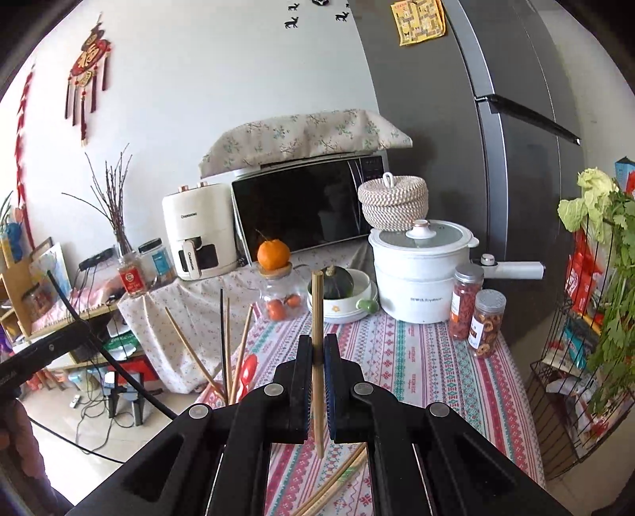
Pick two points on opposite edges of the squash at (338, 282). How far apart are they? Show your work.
Actual size ~ 7.8 cm
Endpoints: (337, 266), (339, 299)
Size in pixels = sqrt((339 - 337)**2 + (299 - 266)**2) = 33 px
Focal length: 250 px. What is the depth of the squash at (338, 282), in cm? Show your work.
Distance from the camera = focal length * actual size / size in pixels = 250 * 7.8 / 33 = 59.1 cm
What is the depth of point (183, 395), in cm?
76.9
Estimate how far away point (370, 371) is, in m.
0.412
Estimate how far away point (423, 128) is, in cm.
63.6
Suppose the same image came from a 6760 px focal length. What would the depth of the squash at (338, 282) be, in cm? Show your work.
Distance from the camera = focal length * actual size / size in pixels = 6760 * 7.8 / 33 = 1597.8 cm
